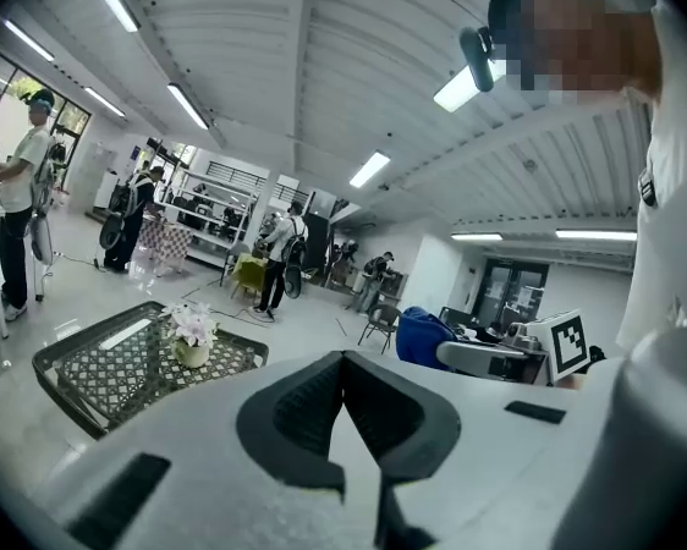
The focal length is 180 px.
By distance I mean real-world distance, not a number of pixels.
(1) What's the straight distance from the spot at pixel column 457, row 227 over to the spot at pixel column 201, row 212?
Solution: 5.84 metres
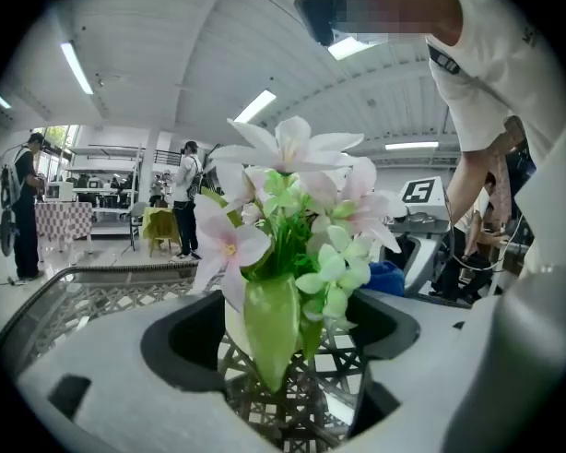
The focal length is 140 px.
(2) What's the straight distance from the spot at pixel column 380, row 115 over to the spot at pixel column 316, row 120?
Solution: 1.33 metres
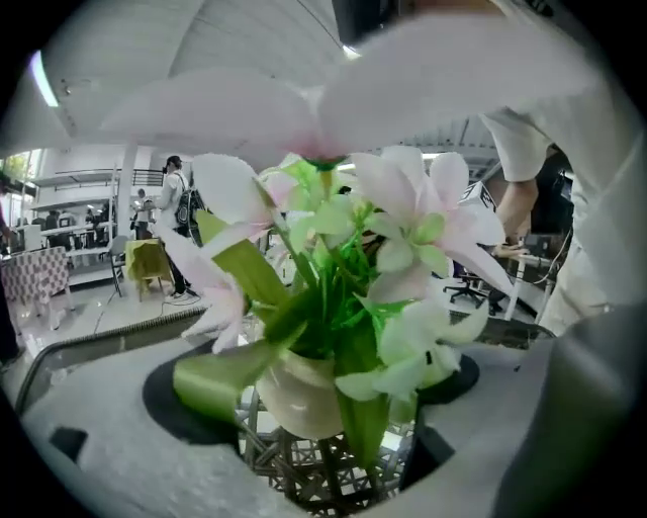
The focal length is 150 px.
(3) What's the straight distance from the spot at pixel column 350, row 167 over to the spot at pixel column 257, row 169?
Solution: 2.77 metres
